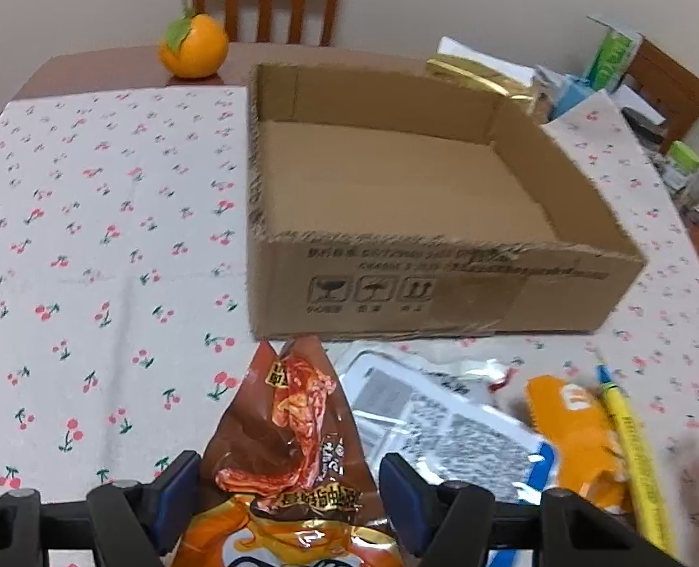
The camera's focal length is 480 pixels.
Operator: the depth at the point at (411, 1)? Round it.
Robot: 1.15 m
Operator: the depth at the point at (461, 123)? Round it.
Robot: 0.45 m
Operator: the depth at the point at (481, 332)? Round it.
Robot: 0.29 m
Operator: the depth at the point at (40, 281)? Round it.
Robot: 0.26 m
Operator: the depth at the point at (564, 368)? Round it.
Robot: 0.29 m
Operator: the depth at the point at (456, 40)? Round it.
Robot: 1.26 m
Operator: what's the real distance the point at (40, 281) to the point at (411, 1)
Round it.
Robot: 1.25 m
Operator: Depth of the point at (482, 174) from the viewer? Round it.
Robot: 0.41 m
